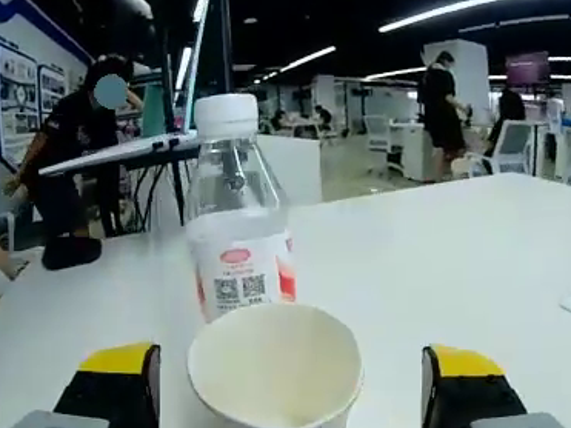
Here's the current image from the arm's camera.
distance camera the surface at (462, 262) 13.1 in or so.
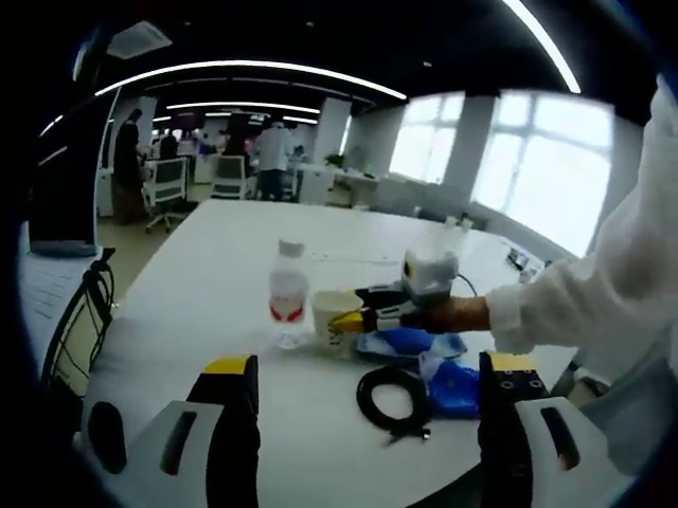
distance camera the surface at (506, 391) 2.4 in or so.
